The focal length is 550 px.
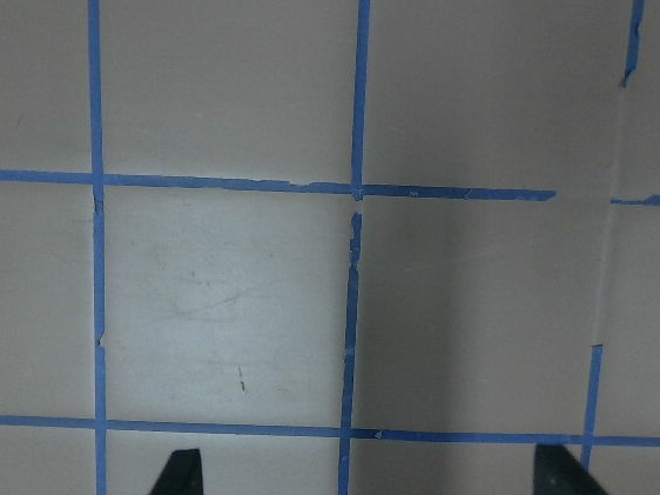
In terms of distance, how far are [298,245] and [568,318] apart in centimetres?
26.6

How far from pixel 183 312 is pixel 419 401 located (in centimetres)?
24.3

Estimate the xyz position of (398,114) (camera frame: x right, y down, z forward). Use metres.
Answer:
(0.061, -0.119, 0.494)

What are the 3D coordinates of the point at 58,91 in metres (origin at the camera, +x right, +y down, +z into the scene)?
(-0.240, -0.138, 0.485)

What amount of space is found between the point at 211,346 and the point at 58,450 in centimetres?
18.7

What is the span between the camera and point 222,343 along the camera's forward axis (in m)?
0.521

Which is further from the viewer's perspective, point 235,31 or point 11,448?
point 11,448

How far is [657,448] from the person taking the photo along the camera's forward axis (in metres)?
0.543

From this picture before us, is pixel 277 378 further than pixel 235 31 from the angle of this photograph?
Yes

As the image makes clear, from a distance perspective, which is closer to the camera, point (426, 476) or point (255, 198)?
point (255, 198)

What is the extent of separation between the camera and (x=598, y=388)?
1.751 ft

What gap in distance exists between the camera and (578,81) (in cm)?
49.2

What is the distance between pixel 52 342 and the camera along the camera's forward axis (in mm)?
517

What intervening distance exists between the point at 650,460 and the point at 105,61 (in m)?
0.642

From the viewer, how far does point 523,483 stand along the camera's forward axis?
0.545m

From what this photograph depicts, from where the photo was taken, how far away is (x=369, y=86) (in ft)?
1.608

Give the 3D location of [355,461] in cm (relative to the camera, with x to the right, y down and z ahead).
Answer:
(2.5, 21.1, 53.9)

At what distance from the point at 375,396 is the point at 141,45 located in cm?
38.6

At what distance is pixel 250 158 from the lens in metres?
0.497

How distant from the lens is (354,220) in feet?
1.664

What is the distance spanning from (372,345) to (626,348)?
24.5 cm
